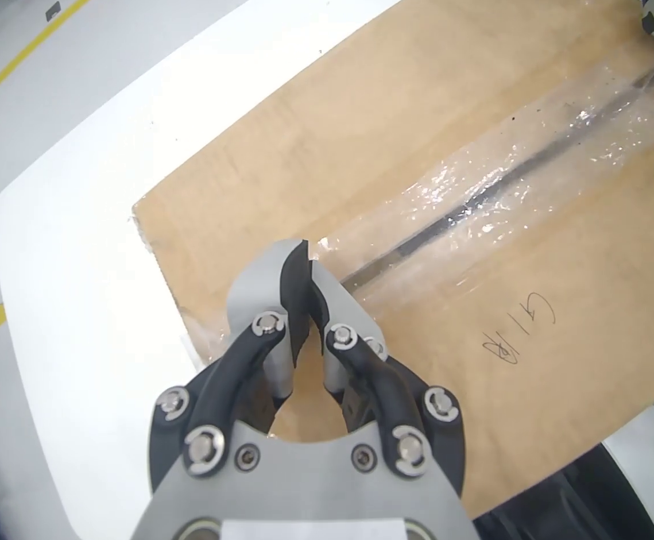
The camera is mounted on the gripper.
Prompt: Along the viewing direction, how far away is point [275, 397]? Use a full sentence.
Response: Along the camera's viewing axis, point [275, 397] is 9.4 cm out.

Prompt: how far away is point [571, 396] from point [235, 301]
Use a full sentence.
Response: The Euclidean distance from point [235, 301] to point [571, 396] measures 15.1 cm.

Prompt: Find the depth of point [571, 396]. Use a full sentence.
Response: The estimated depth of point [571, 396] from the camera is 12.2 cm.

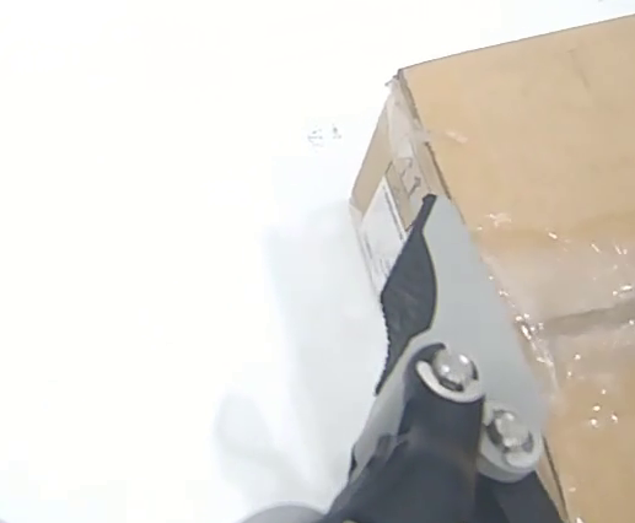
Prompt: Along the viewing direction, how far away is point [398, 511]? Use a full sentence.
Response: Along the camera's viewing axis, point [398, 511] is 7.8 cm out.

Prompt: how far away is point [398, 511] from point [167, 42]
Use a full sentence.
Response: The Euclidean distance from point [167, 42] to point [398, 511] measures 44.6 cm.

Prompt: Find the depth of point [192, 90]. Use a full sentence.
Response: The estimated depth of point [192, 90] from the camera is 44.5 cm.

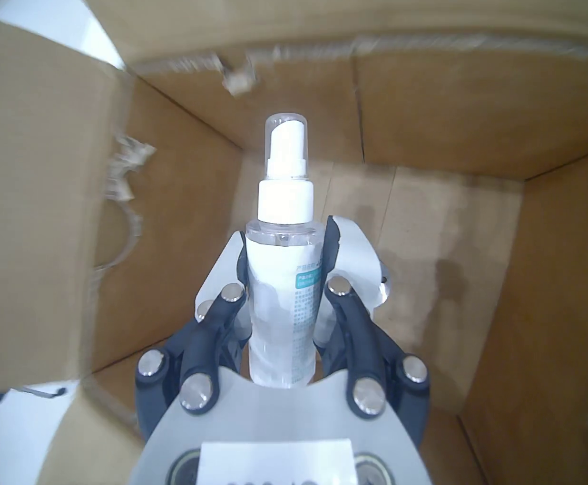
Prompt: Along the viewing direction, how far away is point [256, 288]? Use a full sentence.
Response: Along the camera's viewing axis, point [256, 288] is 10.4 cm out.

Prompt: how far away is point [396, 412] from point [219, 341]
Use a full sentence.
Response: The Euclidean distance from point [219, 341] to point [396, 412] measures 5.3 cm.

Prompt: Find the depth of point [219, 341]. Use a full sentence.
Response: The estimated depth of point [219, 341] from the camera is 7.0 cm.

